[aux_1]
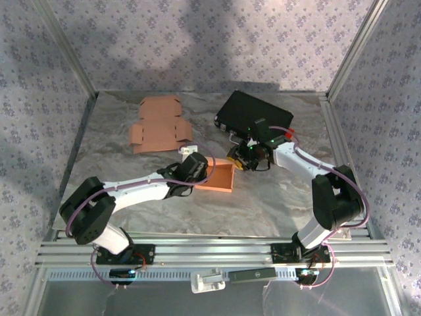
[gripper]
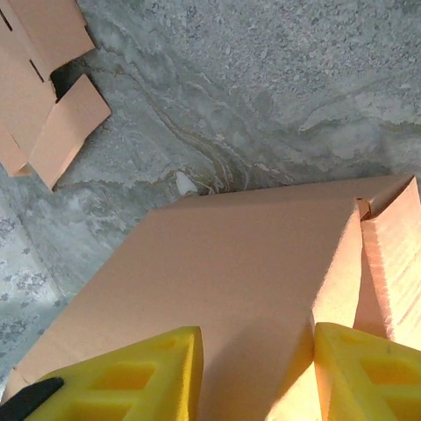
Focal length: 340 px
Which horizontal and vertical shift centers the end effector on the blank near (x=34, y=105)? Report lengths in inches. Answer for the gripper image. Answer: left by 8.0 inches, up by 1.0 inches
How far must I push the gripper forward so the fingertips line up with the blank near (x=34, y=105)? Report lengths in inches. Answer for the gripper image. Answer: approx. 10.0 inches
